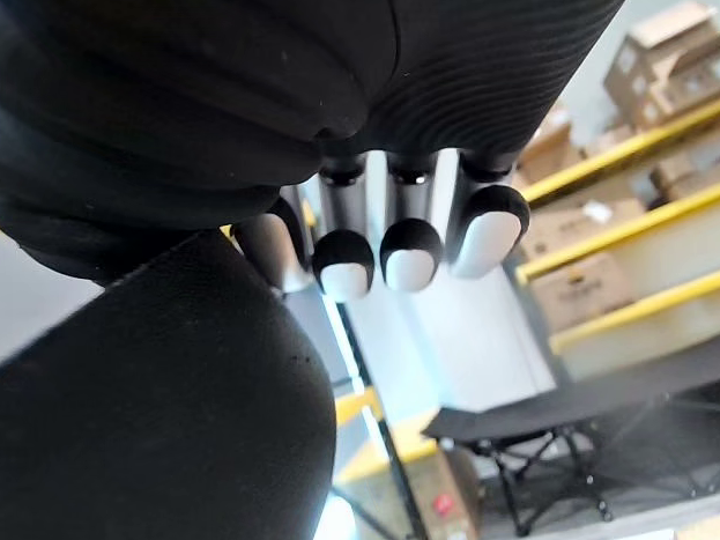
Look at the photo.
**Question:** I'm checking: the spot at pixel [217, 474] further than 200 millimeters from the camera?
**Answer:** no

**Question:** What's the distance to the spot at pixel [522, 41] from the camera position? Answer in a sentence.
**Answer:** It's 64 millimeters away.

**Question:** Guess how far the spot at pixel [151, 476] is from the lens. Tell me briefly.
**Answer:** Roughly 61 millimeters from the viewpoint.

